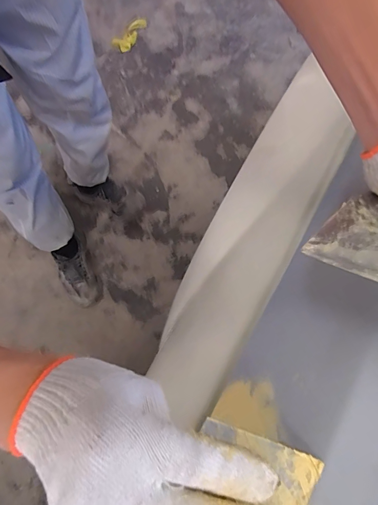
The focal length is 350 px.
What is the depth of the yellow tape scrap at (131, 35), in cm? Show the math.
Opposite edges: (115, 48), (146, 20)
True size ~ 16.1 cm
Size in pixels = sqrt((146 - 115)**2 + (48 - 20)**2) = 42 px
Depth = focal length * true size / size in pixels = 350 * 16.1 / 42 = 134.2 cm
